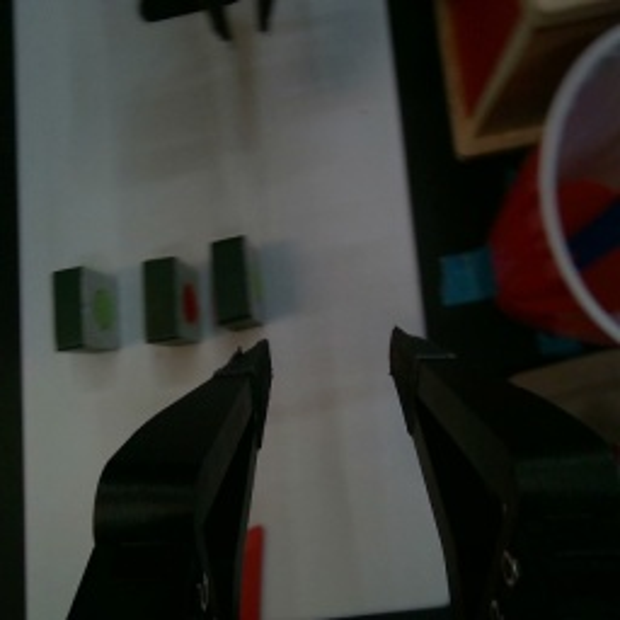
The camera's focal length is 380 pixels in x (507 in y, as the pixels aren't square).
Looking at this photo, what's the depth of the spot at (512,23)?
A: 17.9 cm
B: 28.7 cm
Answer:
A
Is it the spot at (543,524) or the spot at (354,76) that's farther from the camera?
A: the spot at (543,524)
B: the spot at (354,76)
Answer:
B
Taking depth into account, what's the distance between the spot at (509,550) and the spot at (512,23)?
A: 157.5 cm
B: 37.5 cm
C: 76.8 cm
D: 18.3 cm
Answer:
D
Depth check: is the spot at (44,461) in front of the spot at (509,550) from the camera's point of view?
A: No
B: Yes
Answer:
A
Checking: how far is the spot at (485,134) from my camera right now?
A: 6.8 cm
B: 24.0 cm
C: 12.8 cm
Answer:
B
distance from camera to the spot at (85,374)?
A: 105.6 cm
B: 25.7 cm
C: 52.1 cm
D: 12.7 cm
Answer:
B
